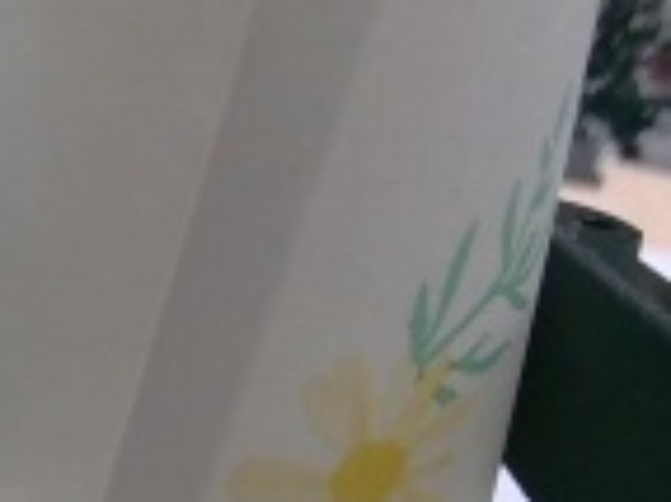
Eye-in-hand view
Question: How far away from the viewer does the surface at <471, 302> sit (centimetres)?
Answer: Approximately 6.8 cm.

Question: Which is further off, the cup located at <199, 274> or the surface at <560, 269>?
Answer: The surface at <560, 269>.

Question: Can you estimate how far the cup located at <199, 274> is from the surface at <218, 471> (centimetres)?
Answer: Approximately 1.3 cm.

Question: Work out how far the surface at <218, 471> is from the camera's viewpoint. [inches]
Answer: Approximately 2.5 in.

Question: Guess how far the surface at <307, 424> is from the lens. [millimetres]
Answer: Approximately 63 mm.

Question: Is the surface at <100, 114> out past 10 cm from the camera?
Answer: No.

